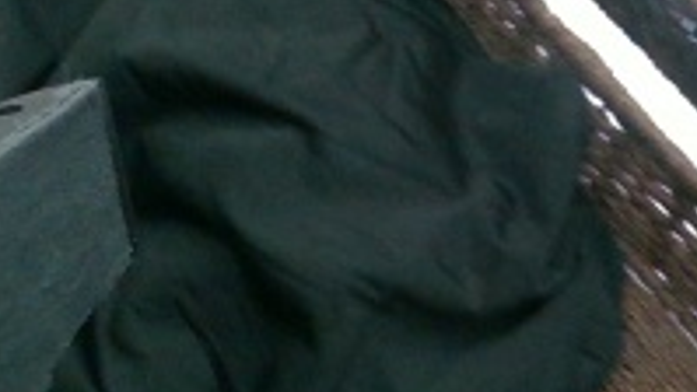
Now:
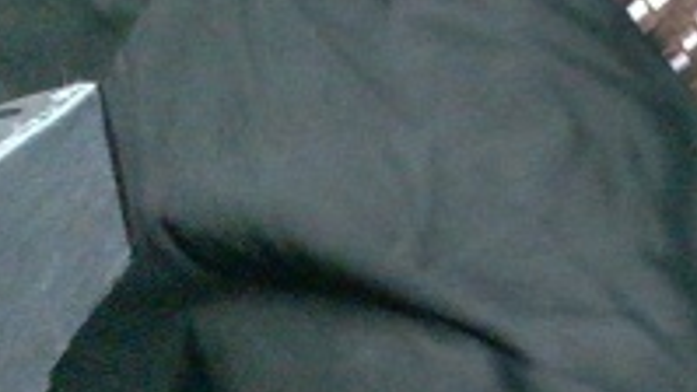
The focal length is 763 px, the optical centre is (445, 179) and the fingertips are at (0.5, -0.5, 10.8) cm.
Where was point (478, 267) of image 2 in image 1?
[299, 89]
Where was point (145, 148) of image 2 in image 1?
[119, 31]
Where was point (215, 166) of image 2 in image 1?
[157, 39]
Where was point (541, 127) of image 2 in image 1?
[352, 32]
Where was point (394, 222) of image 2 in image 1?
[254, 67]
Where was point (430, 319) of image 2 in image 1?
[269, 115]
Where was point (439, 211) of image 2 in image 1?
[281, 64]
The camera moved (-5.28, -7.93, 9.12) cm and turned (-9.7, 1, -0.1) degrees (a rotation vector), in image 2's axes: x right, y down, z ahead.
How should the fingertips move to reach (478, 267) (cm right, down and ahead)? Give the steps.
Same point in image 1: (299, 89)
Lens distortion: small
Corrected for the turn = (299, 89) rotated by (9.7, -1, 0.1) degrees = (280, -47)
Disparity in y = -47 - 267 = -314 px
Pixels from centre = -47 - 179 = -226 px
Depth = (focal length * move down - pixels from centre * move ahead) / disparity = (763 * (-7.93) - (-226) * 9.12) / (-314) = (-6050.59 - (-2061.12)) / (-314) = -3989.47 / (-314) = 12.7 cm
Right of the camera = (x - centre x) * depth / focal length = (478 - 445) * 12.7 / 763 = 0.5 cm
Down from the camera = (y - centre y) * depth / focal length = (267 - 179) * 12.7 / 763 = 1.5 cm
From the fingertips = (right, down, depth) - fingertips = (0.5, 1.5, 12.7) - (0.5, -0.5, 10.8) = (0.0, 2.0, 1.9) cm
If I closed now, would that point be between the fingertips? no
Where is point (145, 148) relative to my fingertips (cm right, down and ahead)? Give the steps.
Same point in image 1: (119, 31)
Lens distortion: small
Corrected for the turn = (119, 31) rotated by (9.7, -1, 0.1) degrees = (87, -111)
Disparity in y = -111 - 148 = -259 px
Pixels from centre = -111 - 179 = -290 px
Depth = (focal length * move down - pixels from centre * move ahead) / disparity = (763 * (-7.93) - (-290) * 9.12) / (-259) = (-6050.59 - (-2644.8)) / (-259) = -3405.79 / (-259) = 13.1 cm
Right of the camera = (x - centre x) * depth / focal length = (145 - 445) * 13.1 / 763 = -5.2 cm
Down from the camera = (y - centre y) * depth / focal length = (148 - 179) * 13.1 / 763 = -0.5 cm
From the fingertips = (right, down, depth) - fingertips = (-5.2, -0.5, 13.1) - (0.5, -0.5, 10.8) = (-5.7, 0.0, 2.3) cm
If I closed now, would that point be between the fingertips? no
